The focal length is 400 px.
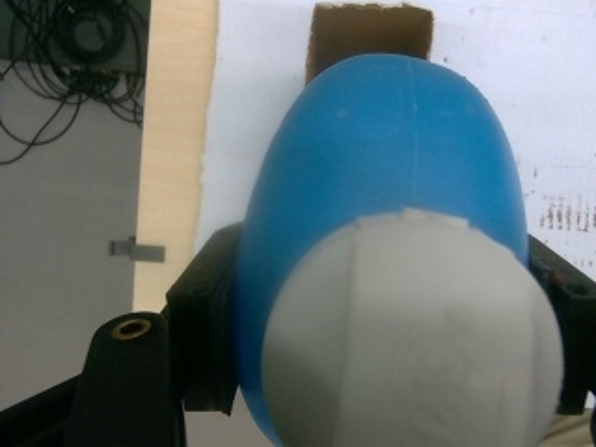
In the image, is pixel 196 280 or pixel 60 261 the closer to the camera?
pixel 196 280

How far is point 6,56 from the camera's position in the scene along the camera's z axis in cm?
107.0

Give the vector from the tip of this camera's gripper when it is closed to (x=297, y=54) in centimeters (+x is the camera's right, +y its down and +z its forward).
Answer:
(-1.9, -20.8, 37.1)

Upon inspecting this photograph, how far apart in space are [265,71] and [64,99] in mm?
839

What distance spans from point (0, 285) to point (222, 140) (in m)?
0.992

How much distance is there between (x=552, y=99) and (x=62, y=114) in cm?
112.3

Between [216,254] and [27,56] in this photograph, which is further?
[27,56]

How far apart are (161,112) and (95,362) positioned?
485 millimetres

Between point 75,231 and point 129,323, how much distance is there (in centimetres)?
118.4

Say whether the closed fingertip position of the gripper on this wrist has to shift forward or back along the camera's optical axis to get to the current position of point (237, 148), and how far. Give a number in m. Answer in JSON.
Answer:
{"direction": "forward", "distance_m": 0.379}

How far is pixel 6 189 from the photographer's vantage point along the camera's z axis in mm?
1119

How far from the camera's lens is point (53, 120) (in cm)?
109.6

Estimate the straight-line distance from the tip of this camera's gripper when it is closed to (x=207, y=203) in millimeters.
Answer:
405

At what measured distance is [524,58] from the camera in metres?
0.468

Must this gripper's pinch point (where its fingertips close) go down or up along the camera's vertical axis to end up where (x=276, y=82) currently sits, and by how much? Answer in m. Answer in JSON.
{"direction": "up", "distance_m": 0.175}

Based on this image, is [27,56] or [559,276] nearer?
[559,276]

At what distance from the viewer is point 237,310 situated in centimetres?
8.2

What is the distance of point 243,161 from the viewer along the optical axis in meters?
0.490

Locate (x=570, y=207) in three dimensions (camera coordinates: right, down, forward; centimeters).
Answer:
(33.8, -2.0, 47.4)

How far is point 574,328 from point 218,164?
45.4 centimetres

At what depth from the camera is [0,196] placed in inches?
44.13

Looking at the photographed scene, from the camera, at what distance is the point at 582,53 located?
46.3 cm

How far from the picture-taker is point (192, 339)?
0.078 meters

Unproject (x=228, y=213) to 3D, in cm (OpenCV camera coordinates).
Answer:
(-8.3, -1.2, 49.4)

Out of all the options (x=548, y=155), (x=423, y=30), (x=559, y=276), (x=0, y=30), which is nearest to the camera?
(x=559, y=276)

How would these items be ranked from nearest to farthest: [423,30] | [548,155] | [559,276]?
1. [559,276]
2. [423,30]
3. [548,155]

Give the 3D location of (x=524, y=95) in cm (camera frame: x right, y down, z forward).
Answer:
(27.6, -15.6, 47.0)
